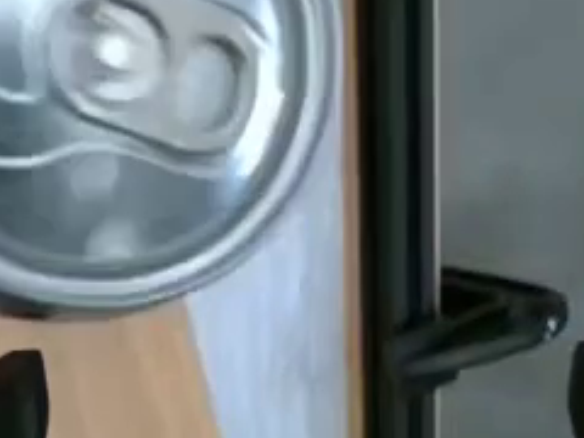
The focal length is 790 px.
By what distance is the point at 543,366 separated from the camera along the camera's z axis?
62.86 inches

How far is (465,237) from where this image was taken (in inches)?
58.07

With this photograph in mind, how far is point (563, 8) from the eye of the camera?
5.038 feet

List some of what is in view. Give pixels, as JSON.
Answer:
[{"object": "silver-topped can", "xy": [69, 57]}]

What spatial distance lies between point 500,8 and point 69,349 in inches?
54.70

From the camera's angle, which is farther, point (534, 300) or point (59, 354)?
point (534, 300)

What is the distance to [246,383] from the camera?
282mm

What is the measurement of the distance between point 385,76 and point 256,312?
3.75 inches

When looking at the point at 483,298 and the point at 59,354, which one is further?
the point at 483,298

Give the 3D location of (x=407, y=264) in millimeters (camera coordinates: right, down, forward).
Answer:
(43, 18, 307)

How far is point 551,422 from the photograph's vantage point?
1.625 m

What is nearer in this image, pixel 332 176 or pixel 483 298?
pixel 332 176

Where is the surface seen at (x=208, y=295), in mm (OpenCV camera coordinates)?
(-29, 27, 271)

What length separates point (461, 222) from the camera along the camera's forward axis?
1468 mm

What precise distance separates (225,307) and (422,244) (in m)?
0.083

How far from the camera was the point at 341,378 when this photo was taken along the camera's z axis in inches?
11.98

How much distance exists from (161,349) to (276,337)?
7.5 cm

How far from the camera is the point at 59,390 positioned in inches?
8.10
